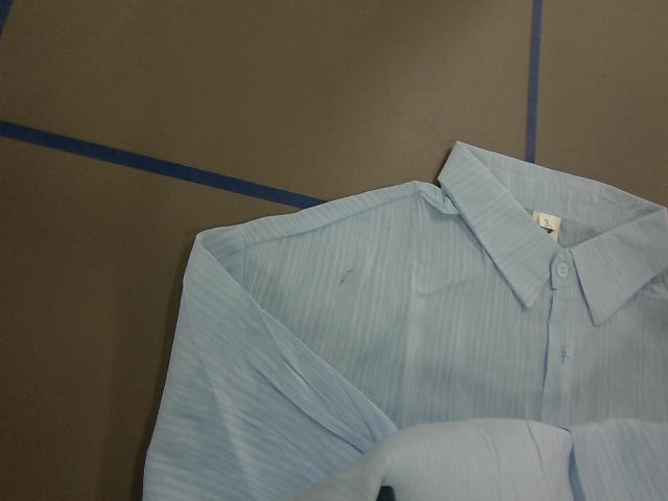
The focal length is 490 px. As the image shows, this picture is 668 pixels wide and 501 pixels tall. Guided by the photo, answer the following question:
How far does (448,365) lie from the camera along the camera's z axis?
13.65 inches

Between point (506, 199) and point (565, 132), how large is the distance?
0.097m

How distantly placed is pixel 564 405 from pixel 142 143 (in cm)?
35.6

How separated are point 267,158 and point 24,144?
15.1 centimetres

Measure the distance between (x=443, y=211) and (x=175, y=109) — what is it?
20.3 cm

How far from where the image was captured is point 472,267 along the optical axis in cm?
36.5

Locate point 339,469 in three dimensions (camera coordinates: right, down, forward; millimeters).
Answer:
(3, 139, 312)

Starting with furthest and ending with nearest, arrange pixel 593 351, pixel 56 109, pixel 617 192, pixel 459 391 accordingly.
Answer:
1. pixel 617 192
2. pixel 593 351
3. pixel 459 391
4. pixel 56 109

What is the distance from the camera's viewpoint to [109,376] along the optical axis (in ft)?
0.947

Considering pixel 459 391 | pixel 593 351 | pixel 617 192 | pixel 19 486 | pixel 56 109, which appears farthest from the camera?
pixel 617 192

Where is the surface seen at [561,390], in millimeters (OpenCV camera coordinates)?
(171, 104, 366)

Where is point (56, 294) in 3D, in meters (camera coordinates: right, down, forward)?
(-0.166, 0.025, 0.289)

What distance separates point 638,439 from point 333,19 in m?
0.350

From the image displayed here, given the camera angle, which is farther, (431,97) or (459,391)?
(431,97)

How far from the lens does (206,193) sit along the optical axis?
1.064ft

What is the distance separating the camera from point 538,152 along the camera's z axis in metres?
0.407

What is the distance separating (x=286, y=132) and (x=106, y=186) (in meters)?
0.125

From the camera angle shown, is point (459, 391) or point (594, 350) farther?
point (594, 350)

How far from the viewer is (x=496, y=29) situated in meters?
0.418

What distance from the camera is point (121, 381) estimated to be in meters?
0.290

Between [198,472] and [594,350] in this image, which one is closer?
[198,472]

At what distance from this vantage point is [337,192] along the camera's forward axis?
1.150ft

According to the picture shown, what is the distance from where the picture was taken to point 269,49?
357mm
